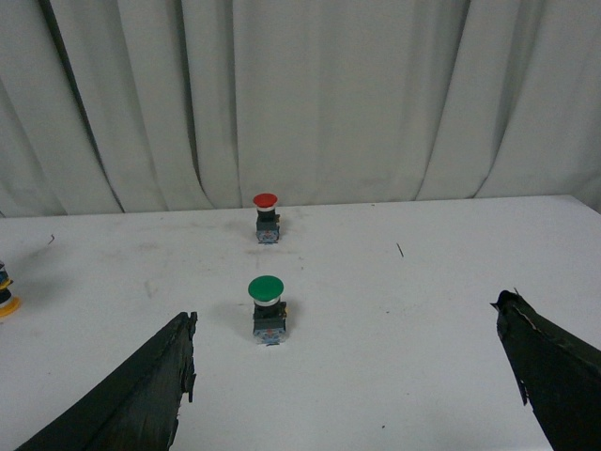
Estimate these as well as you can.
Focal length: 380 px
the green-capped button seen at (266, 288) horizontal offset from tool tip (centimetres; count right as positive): -4.7
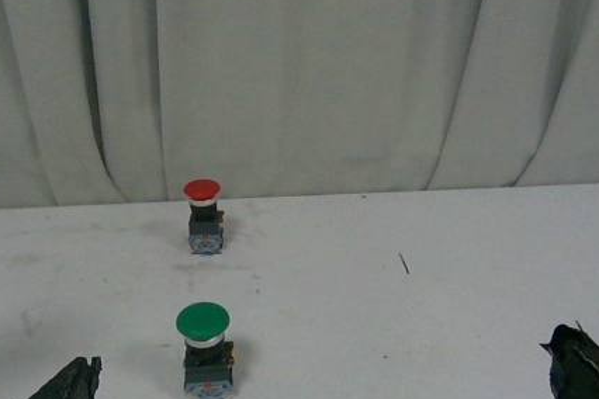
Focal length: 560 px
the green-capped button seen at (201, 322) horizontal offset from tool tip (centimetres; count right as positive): -4.9
